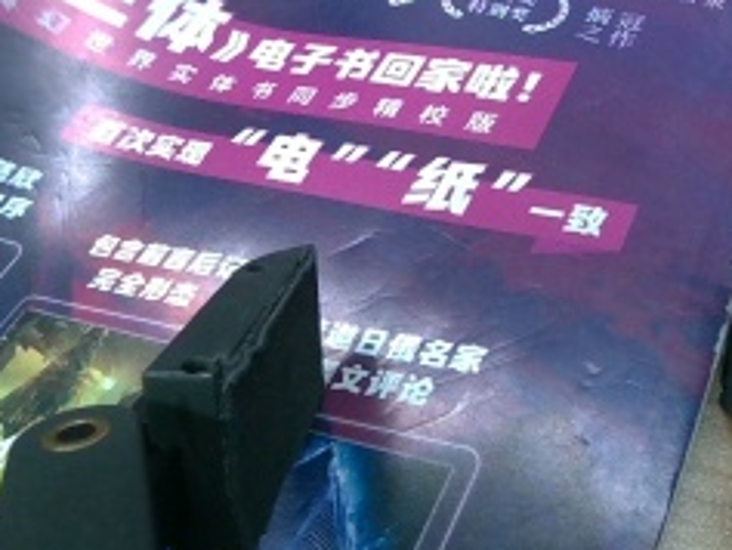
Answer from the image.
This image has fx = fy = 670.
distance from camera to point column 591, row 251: 108 mm.
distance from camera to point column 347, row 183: 127 mm.
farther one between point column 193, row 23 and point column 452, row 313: Point column 193, row 23.
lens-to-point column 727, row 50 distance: 122 mm.
